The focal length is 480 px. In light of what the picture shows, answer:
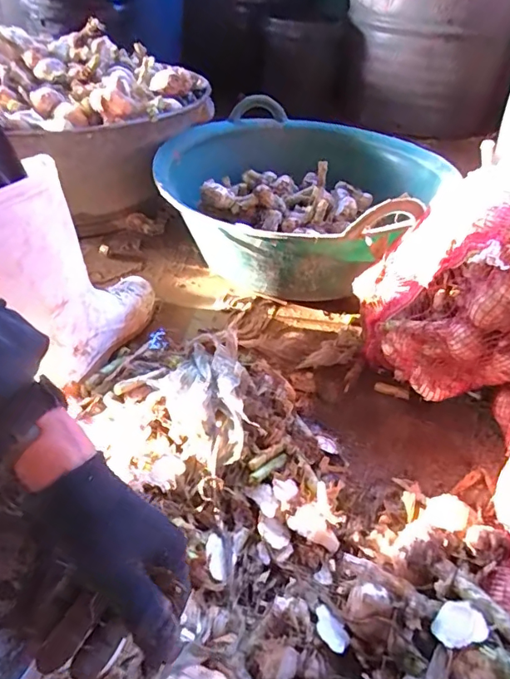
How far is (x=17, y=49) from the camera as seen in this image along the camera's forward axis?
0.886 m

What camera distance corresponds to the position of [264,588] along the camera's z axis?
1.542 feet

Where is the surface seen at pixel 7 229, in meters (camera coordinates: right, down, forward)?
(-0.255, -0.113, 0.492)

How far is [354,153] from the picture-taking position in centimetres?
102.5

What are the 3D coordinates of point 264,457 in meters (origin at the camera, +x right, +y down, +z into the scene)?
(0.010, 0.130, 0.545)

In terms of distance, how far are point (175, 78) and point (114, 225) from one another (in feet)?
1.000

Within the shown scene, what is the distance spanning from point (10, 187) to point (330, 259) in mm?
443

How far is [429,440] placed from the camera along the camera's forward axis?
0.645m

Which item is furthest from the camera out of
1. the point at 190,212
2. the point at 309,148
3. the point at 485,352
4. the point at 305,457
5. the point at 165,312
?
the point at 309,148

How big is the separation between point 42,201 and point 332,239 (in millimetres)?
368

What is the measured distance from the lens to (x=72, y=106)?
2.613ft

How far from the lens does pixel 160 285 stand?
852 mm

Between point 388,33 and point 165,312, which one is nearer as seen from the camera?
point 165,312

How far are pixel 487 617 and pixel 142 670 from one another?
276mm

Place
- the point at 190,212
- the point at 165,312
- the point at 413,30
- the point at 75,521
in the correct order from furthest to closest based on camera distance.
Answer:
the point at 413,30 > the point at 165,312 > the point at 190,212 > the point at 75,521

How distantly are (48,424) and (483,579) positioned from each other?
0.398 m

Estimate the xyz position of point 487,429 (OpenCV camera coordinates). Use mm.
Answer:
(307, 118, 648)

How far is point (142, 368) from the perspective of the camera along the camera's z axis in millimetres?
638

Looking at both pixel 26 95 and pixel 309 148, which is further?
pixel 309 148

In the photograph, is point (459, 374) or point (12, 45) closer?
point (459, 374)

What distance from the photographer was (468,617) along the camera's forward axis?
1.329 ft

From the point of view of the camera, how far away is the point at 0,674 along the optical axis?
15.41 inches

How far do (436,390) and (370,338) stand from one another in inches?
5.04
